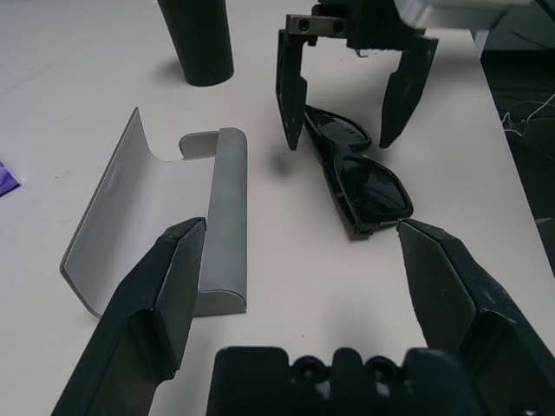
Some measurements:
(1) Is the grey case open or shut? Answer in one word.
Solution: Open
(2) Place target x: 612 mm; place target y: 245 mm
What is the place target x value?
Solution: 612 mm
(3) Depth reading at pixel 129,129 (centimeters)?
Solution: 24.9 centimetres
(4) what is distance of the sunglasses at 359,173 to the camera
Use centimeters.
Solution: 23.9 centimetres
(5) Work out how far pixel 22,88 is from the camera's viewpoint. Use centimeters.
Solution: 45.2 centimetres
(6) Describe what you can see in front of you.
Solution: A pair of dark sunglasses and an open grey case lie on a white table, with the base of a dark cylindrical object behind them. Another black gripper reaches in from the top, with its fingers around one end of the sunglasses. Your own gripper's dark fingers are at the bottom of the view, and a bit of something purple shows at the left edge.
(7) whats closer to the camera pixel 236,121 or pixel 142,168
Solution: Pixel 142,168
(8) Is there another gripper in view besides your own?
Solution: Yes, at the top.
